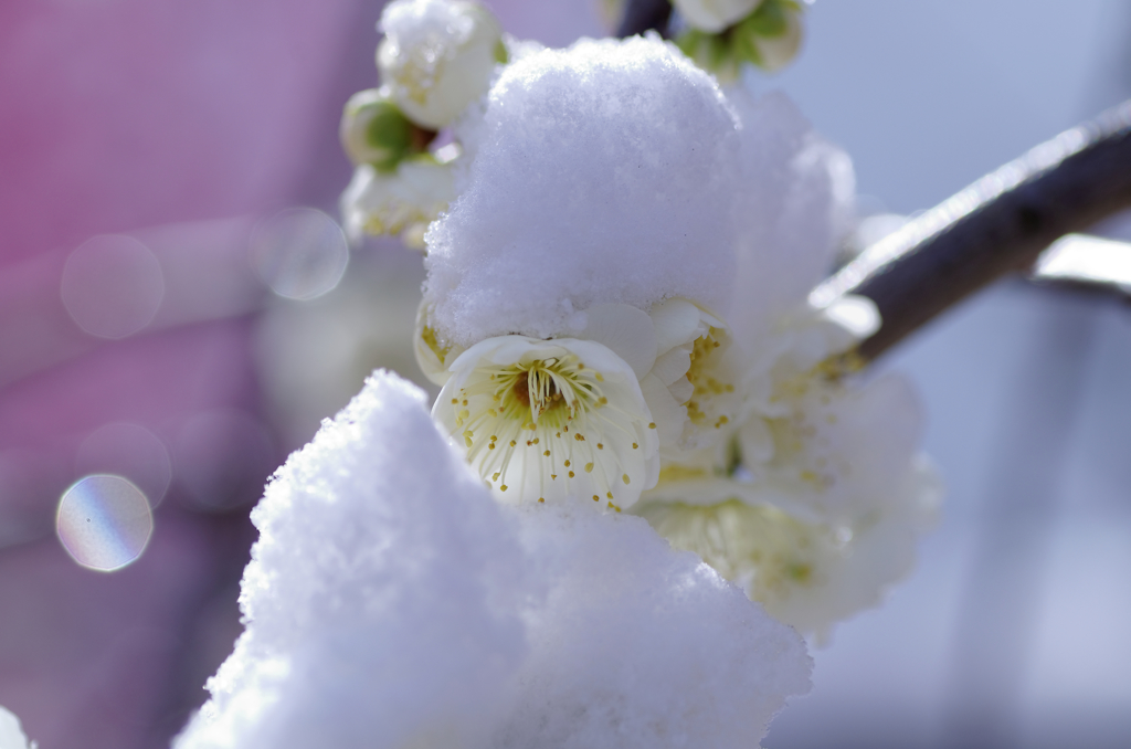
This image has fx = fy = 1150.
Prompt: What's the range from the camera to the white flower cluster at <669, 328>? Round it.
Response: 10 centimeters or so.

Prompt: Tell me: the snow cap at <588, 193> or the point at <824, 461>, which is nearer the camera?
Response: The snow cap at <588, 193> sits closer.

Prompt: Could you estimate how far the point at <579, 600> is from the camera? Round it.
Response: 10 centimeters from the camera.

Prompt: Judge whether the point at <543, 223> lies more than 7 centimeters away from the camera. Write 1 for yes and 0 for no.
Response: 1

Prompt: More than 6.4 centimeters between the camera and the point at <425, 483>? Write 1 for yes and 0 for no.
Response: 1

